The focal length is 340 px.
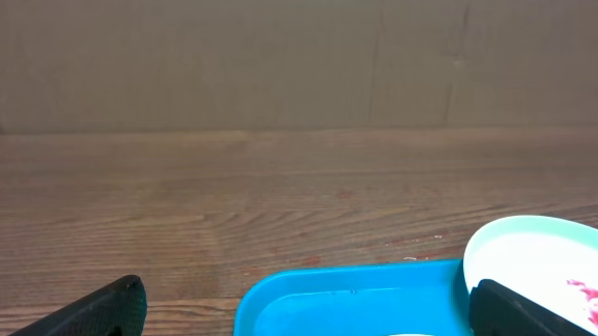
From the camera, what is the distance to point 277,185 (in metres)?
0.454

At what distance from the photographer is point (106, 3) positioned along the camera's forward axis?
1.719 feet

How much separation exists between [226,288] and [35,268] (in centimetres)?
19.0

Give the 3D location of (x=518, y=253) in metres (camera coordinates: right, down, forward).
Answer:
(0.206, 0.080, 0.305)

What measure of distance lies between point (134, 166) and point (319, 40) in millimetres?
351

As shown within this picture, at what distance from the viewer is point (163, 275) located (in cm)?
31.7

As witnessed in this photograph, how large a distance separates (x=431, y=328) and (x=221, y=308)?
0.173m

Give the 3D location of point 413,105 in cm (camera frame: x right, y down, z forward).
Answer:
(21.1, -11.6, 61.7)

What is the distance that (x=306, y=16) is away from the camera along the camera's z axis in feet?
1.774

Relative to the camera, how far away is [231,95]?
0.597 meters

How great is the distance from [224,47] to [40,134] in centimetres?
36.9

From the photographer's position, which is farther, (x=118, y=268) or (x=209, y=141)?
(x=209, y=141)

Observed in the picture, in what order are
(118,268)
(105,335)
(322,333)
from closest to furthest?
(105,335), (322,333), (118,268)

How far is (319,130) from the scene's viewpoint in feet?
2.026

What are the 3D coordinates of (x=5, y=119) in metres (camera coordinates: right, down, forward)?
(-0.517, -0.085, 0.607)

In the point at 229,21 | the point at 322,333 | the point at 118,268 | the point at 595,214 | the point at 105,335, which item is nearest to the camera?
the point at 105,335

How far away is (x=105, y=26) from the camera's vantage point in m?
0.539

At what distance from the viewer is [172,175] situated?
1.571 feet

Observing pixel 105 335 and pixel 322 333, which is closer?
pixel 105 335

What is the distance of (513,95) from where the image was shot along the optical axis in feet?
2.019

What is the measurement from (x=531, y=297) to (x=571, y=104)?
21.27 inches

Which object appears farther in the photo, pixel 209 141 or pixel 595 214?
pixel 209 141

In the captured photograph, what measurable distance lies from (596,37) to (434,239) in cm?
52.6
